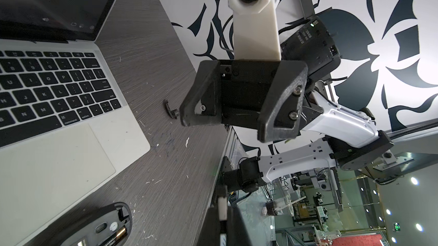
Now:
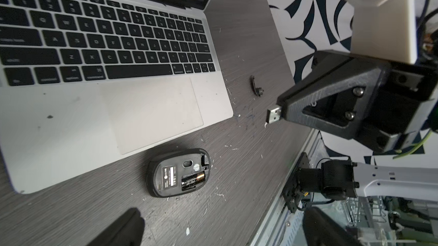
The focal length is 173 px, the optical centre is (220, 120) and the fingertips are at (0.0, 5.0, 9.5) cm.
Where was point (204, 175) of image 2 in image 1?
[125, 229]
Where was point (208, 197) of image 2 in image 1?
out of view
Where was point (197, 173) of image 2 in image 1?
[116, 231]
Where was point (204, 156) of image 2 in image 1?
[121, 209]
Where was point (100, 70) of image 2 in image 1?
out of view
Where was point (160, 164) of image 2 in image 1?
out of view
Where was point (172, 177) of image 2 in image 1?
out of view
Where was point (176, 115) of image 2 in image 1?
[76, 174]
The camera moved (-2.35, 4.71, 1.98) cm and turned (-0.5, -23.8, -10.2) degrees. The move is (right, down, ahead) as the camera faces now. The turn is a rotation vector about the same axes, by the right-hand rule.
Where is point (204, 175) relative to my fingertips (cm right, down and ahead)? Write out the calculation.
In image 1: (125, 229)
Lens distortion: small, but non-square pixels can throw off triangulation
Depth ≈ 26.3 cm
Right of the camera ≈ -2.4 cm
Down from the camera ≈ 7.9 cm
Offset = (right, down, depth) - fingertips = (-2.4, 7.9, 26.3) - (0.0, 5.0, 9.5) = (-2.4, 2.9, 16.8) cm
Would closing now pinch that exact spot? no
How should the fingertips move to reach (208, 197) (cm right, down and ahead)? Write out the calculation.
In image 1: out of view, so can't triangulate
Depth ≈ 29.5 cm
Right of the camera ≈ -2.1 cm
Down from the camera ≈ 12.4 cm
Offset = (right, down, depth) - fingertips = (-2.1, 12.4, 29.5) - (0.0, 5.0, 9.5) = (-2.1, 7.4, 20.0) cm
Would closing now pinch that exact spot? no
